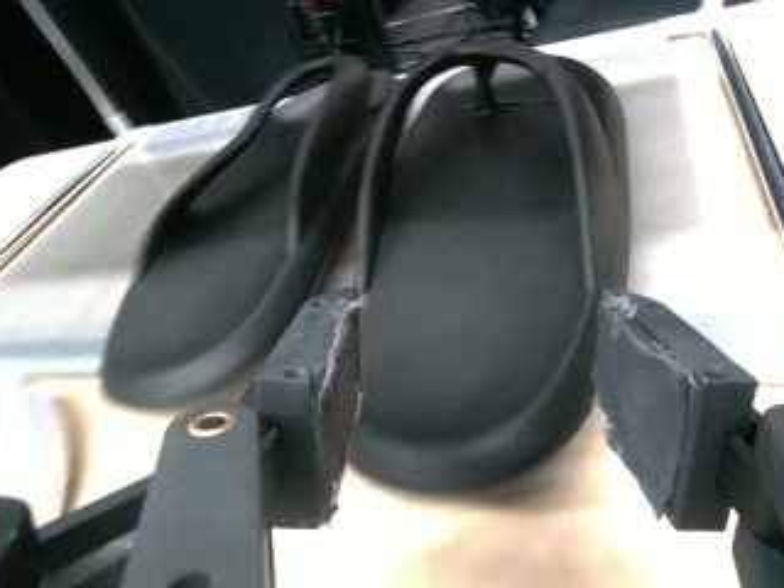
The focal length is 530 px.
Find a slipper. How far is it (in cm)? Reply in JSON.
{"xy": [493, 194], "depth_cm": 21.4}
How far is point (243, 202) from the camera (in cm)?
27.0
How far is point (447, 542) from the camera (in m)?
0.157
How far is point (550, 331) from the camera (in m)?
0.153
